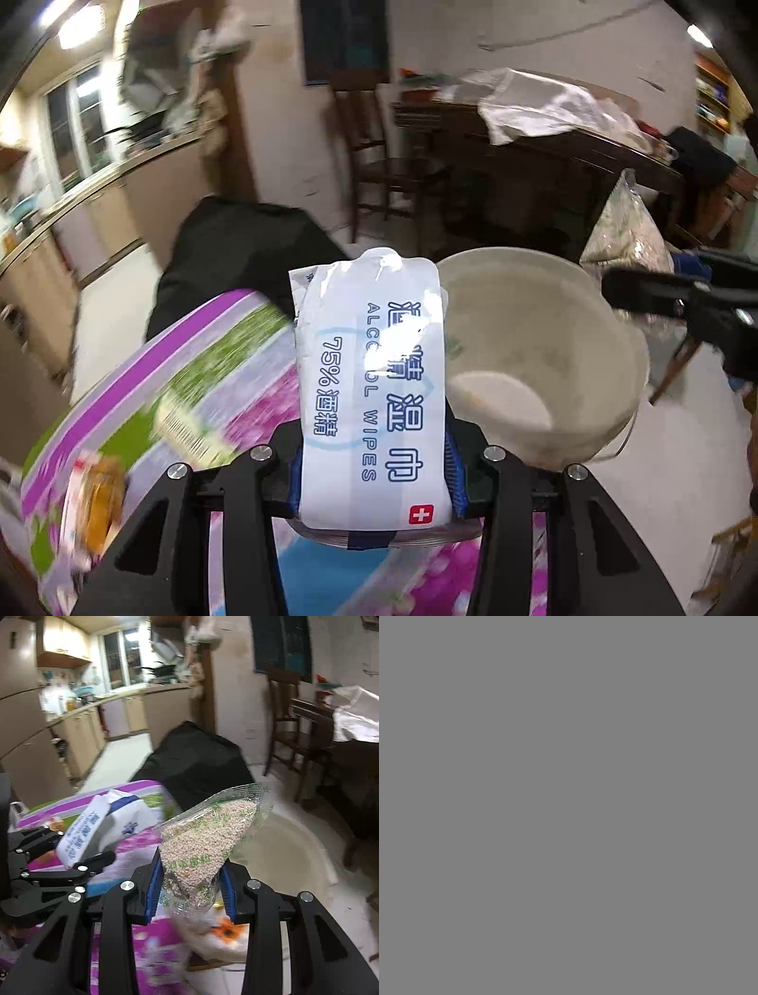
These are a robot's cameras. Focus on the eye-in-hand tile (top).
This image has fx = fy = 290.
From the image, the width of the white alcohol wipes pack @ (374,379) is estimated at 43 mm.
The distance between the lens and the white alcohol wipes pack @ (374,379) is 83 mm.
